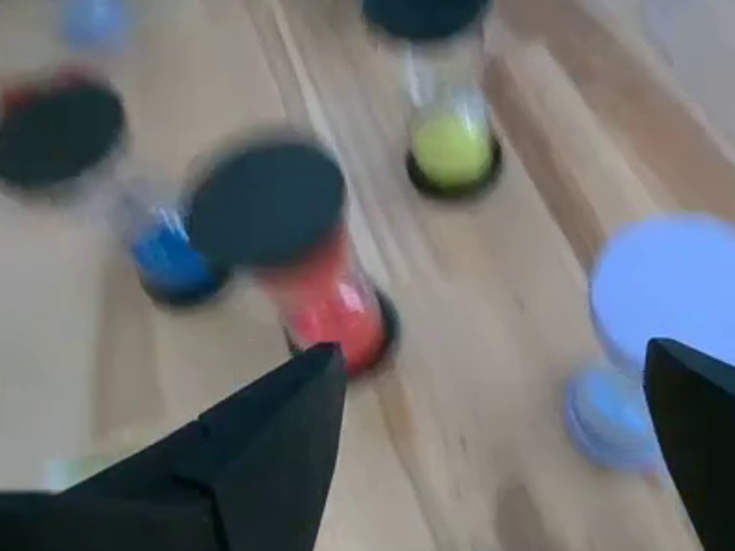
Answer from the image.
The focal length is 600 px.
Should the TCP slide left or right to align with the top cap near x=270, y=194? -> left
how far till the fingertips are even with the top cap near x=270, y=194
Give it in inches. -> 2.7 inches
